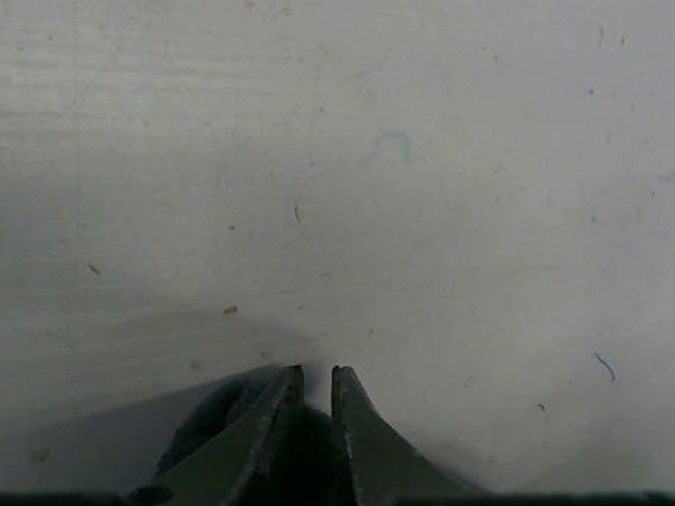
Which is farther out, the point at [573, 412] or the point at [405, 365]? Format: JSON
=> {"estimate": "point at [573, 412]"}
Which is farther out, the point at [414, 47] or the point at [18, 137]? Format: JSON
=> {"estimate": "point at [414, 47]"}
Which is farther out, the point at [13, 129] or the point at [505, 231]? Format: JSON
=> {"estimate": "point at [505, 231]"}
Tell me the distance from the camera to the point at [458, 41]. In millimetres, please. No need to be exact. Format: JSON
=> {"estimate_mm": 171}
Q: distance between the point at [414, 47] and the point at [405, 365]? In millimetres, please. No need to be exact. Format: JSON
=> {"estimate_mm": 93}
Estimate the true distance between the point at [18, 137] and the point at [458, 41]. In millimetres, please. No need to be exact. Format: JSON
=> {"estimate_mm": 121}
